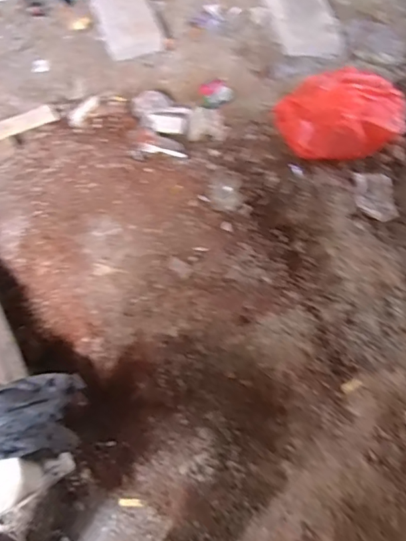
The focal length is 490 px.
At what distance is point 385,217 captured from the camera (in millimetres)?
1463

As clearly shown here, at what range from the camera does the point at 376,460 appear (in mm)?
1259

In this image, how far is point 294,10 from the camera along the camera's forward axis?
1652 millimetres

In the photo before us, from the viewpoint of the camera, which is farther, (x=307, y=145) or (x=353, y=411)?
(x=307, y=145)

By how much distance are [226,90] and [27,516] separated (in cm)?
133.5

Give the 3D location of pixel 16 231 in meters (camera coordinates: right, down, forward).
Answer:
(-0.498, -0.104, 1.301)

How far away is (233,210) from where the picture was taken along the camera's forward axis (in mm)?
1429

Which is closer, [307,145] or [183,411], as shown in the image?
[183,411]

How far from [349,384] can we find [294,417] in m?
0.169

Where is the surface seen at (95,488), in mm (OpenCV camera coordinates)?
(-251, 505, 1190)

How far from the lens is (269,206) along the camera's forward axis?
1.438 metres

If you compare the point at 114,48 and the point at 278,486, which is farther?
the point at 114,48

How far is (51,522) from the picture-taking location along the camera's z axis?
1189mm

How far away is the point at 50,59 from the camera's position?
1.654m

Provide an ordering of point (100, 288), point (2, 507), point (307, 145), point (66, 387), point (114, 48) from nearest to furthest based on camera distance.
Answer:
point (2, 507) < point (66, 387) < point (100, 288) < point (307, 145) < point (114, 48)

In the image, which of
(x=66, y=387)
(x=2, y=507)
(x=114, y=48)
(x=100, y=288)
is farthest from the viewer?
(x=114, y=48)

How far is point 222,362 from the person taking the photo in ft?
4.119

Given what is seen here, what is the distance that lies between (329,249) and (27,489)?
95.4cm

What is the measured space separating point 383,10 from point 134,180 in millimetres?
1077

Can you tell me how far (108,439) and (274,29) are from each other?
4.653ft

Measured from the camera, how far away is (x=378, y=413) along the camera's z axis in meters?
1.320

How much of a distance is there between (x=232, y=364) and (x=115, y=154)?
0.734 metres

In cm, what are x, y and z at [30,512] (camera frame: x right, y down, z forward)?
(-40.0, 55.6, 118.3)
